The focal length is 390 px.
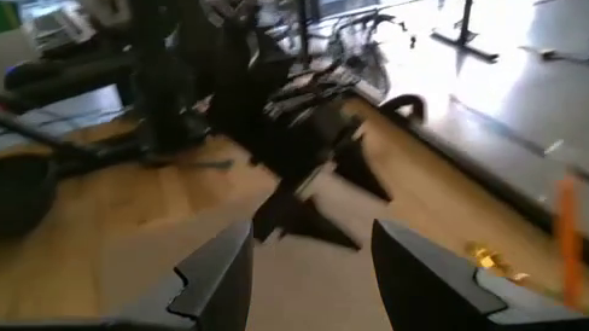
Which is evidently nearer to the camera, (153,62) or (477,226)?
(477,226)

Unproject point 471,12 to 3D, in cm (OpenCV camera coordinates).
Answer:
(143.4, -124.2, 320.5)

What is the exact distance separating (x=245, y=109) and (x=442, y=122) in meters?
2.128

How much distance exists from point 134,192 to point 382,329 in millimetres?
416

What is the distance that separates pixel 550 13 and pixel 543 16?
0.078m

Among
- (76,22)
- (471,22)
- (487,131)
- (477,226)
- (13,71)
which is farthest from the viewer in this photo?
(471,22)

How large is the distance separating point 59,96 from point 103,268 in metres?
0.549

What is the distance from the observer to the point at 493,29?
3439mm

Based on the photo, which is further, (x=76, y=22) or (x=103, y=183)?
(x=76, y=22)

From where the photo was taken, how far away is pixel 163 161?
0.656 metres

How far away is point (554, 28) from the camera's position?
3.337 metres

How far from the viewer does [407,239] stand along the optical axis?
0.088m

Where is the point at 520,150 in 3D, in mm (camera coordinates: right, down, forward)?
(1149, -77, 2013)

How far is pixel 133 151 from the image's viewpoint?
67.0 centimetres

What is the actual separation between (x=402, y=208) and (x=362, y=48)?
2.687 metres

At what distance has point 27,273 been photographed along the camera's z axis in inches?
18.82

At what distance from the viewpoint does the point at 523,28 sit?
3409mm

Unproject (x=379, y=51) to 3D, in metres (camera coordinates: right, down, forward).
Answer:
(0.638, -0.860, 2.966)

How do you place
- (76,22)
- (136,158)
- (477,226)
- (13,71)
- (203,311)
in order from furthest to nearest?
(76,22), (13,71), (136,158), (477,226), (203,311)

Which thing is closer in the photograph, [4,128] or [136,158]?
[4,128]

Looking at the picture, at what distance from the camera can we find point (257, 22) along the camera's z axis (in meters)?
0.359

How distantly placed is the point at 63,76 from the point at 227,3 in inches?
17.25

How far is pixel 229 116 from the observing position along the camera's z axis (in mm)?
394
